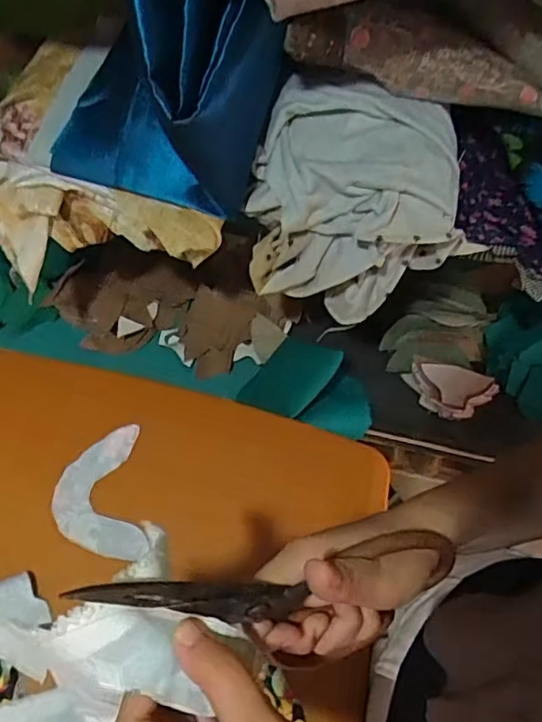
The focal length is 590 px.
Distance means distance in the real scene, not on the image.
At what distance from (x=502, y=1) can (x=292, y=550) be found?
416mm

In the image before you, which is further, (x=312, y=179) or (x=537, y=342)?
(x=537, y=342)

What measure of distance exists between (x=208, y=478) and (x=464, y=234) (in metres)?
0.338

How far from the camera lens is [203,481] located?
588 millimetres

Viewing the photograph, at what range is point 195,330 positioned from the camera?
0.791 metres

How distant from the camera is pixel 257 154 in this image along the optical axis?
0.531 m

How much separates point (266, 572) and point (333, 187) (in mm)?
331

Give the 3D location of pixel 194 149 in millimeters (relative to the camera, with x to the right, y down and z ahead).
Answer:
(-59, -161, 448)

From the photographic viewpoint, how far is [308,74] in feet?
1.732

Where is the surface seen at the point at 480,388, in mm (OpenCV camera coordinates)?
(259, 34, 724)

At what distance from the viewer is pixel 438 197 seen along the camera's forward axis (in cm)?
50.2

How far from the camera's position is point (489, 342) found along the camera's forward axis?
0.755m

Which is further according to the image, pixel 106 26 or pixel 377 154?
pixel 106 26

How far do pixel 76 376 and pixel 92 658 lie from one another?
421 mm

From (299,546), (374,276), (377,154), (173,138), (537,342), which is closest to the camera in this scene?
(299,546)

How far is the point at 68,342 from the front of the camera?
778 millimetres

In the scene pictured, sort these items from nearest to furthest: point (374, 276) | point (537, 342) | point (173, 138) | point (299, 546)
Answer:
point (299, 546) < point (173, 138) < point (374, 276) < point (537, 342)

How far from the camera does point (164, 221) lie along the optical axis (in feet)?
1.785

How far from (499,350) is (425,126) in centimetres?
34.7

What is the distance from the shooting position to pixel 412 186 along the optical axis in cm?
49.0

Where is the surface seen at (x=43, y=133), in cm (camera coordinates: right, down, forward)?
(-20.7, -20.7, 53.4)

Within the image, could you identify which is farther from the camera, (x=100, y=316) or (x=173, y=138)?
(x=100, y=316)

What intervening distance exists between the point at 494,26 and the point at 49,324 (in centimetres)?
60.6
